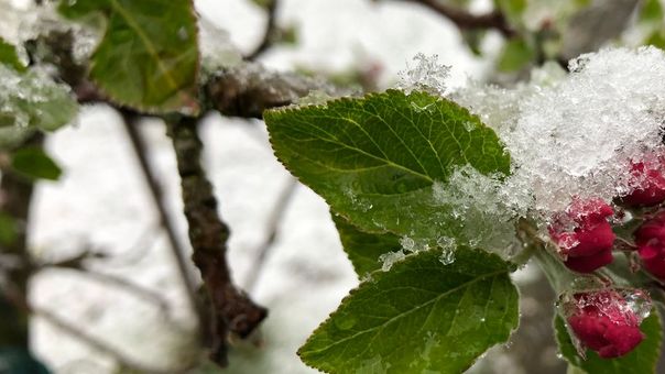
The distance from the camera to the bare twig at (210, 243) is 24.4 cm.
The cluster of pink buds at (647, 248) lies at a distance from the bare twig at (210, 243) of about 9.6 cm.
The green leaf at (386, 156) appears at a camera distance of 19.6 cm.
From the lens, the cluster of pink buds is about 19.8 cm away.
The 3D distance between the surface at (484, 215) and the green leaf at (386, 156) comes to 1.9 cm.
